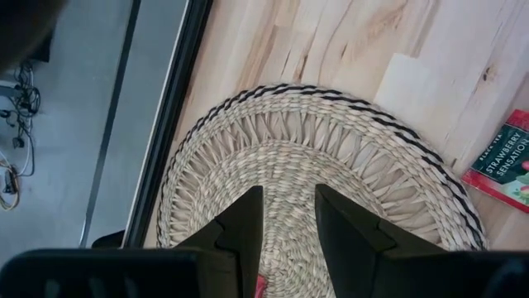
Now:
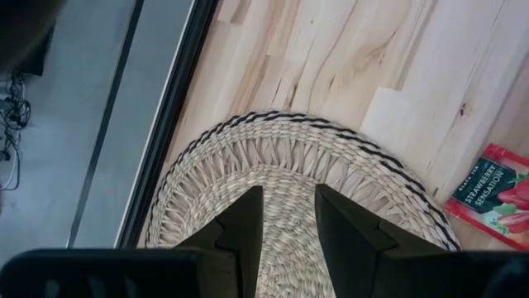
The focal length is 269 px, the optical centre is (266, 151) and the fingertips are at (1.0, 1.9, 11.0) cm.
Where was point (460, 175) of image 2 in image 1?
[481, 144]
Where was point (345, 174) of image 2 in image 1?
[357, 147]
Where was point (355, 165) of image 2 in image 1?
[368, 137]
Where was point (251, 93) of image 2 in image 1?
[259, 67]
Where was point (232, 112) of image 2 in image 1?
[240, 87]
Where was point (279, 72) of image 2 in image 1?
[288, 43]
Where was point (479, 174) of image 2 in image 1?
[502, 142]
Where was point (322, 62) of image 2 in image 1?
[334, 30]
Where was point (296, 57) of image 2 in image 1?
[305, 26]
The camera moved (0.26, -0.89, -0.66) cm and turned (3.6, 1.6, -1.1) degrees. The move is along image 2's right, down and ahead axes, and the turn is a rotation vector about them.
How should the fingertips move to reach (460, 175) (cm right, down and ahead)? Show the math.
Match in image 1: (481, 144)
Lens distortion: small
Corrected for the turn = (481, 144) rotated by (-3.6, -1.6, 1.1) degrees = (469, 165)
Disparity in y = 165 - 175 = -10 px
Pixels from centre = 165 - 151 = 14 px
Depth = (focal length · move down - pixels from centre · move ahead) / disparity = (269 · (-0.89) - 14 · (-0.66)) / (-10) = (-239.41 - (-9.24)) / (-10) = -230.17 / (-10) = 23.0 cm
Right of the camera ≈ 16.9 cm
Down from the camera ≈ 2.1 cm
From the fingertips = (right, down, depth) - fingertips = (16.9, 2.1, 23.0) - (1.0, 1.9, 11.0) = (15.9, 0.2, 12.0) cm
Is that point where the fingertips would close? no
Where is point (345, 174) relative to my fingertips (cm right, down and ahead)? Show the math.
Match in image 1: (357, 147)
Lens distortion: small
Corrected for the turn = (357, 147) rotated by (-3.6, -1.6, 1.1) degrees = (349, 166)
Disparity in y = 166 - 174 = -8 px, too small to triangulate
Depth by eye ≈ 25.7 cm
Right of the camera = (x - centre x) · depth / focal length = (345 - 266) · 25.7 / 269 = 7.5 cm
Down from the camera = (y - centre y) · depth / focal length = (174 - 151) · 25.7 / 269 = 2.2 cm
From the fingertips = (right, down, depth) - fingertips = (7.5, 2.2, 25.7) - (1.0, 1.9, 11.0) = (6.5, 0.3, 14.7) cm
Is that point where the fingertips would close? no
